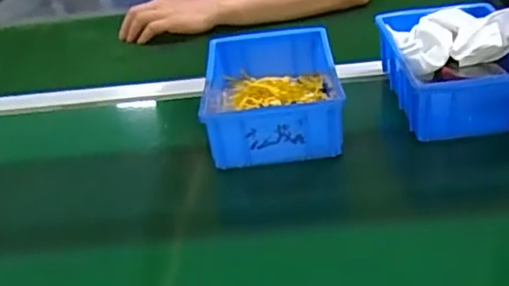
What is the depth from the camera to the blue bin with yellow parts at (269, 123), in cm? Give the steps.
Edge pixels: (200, 98), (345, 98)
Actual size parallel to the image plane ~ 15.9 cm
Size in the image = 345 - 200 = 145 px
Focal length ~ 600 px
Depth = focal length * actual size / size in the image = 600 * 15.9 / 145 = 65.8 cm
